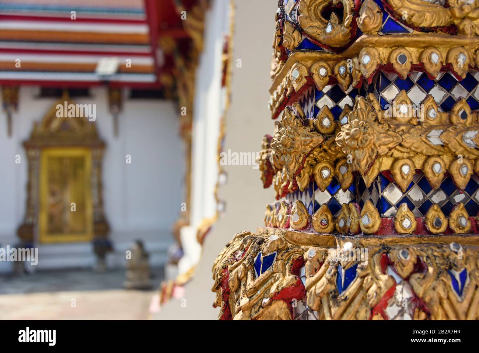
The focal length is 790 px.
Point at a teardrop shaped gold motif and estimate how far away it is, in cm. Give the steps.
Pixel: (402, 172)
Opposite edges: (402, 158), (403, 191)
Size in pixels = √((403 - 402)² + (191 - 158)²) = 33 px
True size ≈ 6.9 cm
Depth = focal length × true size / size in pixels = 790 × 6.9 / 33 = 165.2 cm
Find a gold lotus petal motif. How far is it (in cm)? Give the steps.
Pixel: (370, 218)
Opposite edges: (368, 200), (370, 233)
Size in pixels = √((370 - 368)² + (233 - 200)²) = 33 px
True size ≈ 6.9 cm
Depth = focal length × true size / size in pixels = 790 × 6.9 / 33 = 165.2 cm
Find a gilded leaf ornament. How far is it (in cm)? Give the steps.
Pixel: (365, 137)
Opposite edges: (360, 97), (366, 173)
Size in pixels = √((366 - 360)² + (173 - 97)²) = 76 px
True size ≈ 15.4 cm
Depth = focal length × true size / size in pixels = 790 × 15.4 / 76 = 160.1 cm
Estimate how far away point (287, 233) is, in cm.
177.5
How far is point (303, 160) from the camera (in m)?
1.721
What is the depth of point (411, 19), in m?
1.633
